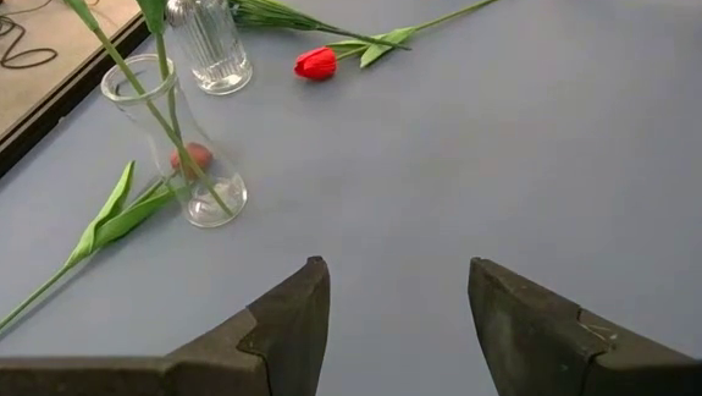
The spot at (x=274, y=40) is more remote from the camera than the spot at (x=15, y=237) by fourteen centimetres.
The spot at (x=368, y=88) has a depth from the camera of forty-four centimetres.
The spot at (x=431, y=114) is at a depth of forty-one centimetres.
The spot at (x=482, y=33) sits forty-eight centimetres from the camera.
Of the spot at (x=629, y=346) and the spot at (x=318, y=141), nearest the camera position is the spot at (x=629, y=346).
